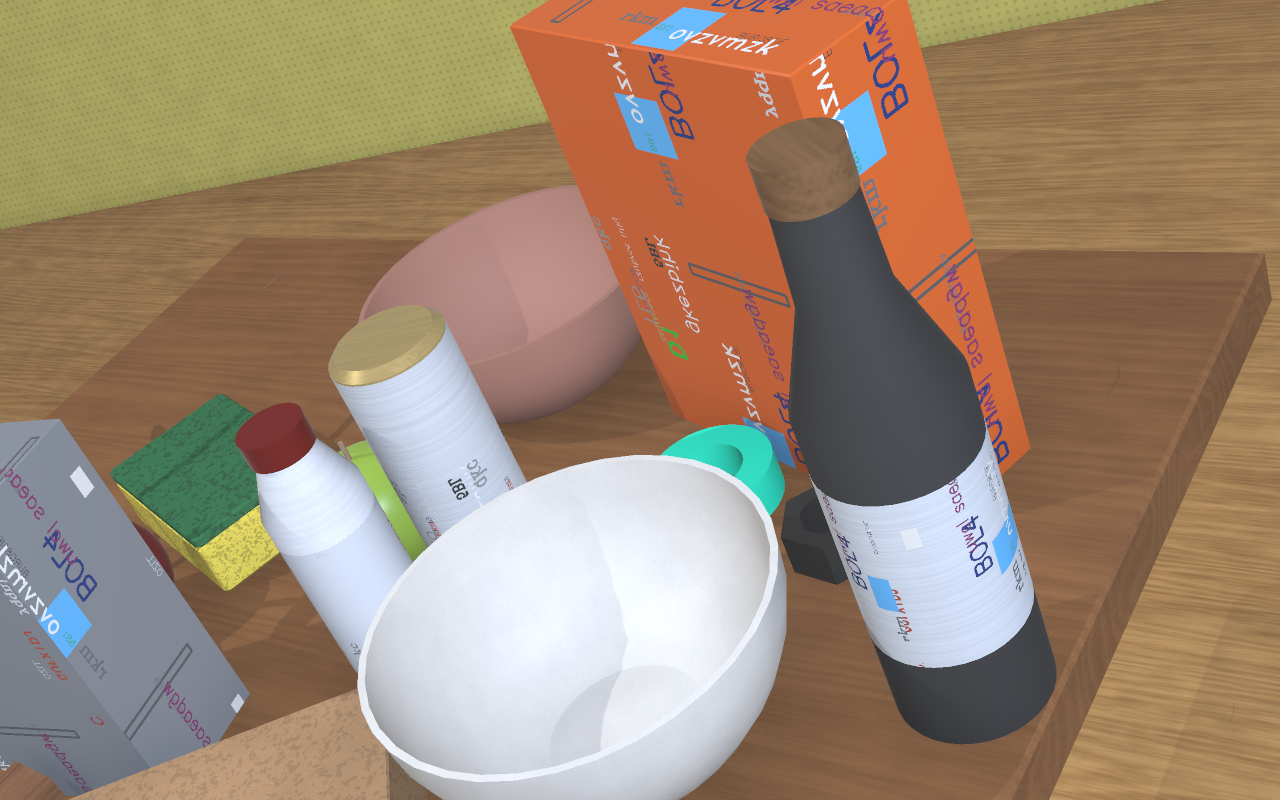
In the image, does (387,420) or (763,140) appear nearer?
(763,140)

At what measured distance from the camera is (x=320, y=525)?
0.675 metres

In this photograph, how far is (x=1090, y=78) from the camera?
277.3 cm

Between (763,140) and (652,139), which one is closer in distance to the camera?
(763,140)

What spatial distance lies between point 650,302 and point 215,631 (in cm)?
26.7

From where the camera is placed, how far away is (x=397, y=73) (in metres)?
3.439

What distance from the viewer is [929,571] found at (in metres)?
0.534

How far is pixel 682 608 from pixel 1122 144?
210.1 centimetres

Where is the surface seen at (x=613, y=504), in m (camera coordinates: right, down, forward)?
(-0.011, 0.043, 0.674)

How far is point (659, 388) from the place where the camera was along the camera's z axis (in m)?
0.830

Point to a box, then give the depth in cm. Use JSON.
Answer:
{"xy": [694, 203], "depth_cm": 66.1}

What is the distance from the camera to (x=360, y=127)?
3555 millimetres

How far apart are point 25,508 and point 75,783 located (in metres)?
0.152

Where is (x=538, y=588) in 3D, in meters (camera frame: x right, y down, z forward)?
(-0.042, 0.078, 0.681)

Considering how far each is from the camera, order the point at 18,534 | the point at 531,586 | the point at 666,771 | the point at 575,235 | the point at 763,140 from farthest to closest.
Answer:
the point at 575,235
the point at 531,586
the point at 18,534
the point at 666,771
the point at 763,140

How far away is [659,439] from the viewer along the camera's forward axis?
0.795 metres

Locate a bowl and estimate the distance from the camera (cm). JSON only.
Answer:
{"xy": [520, 298], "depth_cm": 91.2}

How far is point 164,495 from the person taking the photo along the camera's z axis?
2.762 feet

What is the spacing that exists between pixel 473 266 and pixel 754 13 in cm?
33.6
